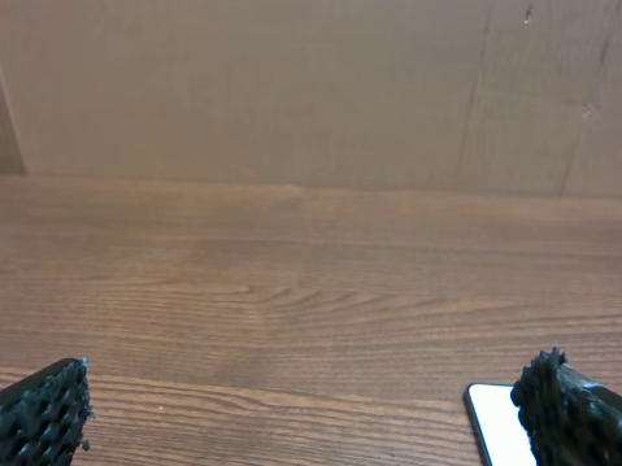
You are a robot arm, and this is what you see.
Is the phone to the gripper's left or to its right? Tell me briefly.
The side of the gripper that the phone is on is the right.
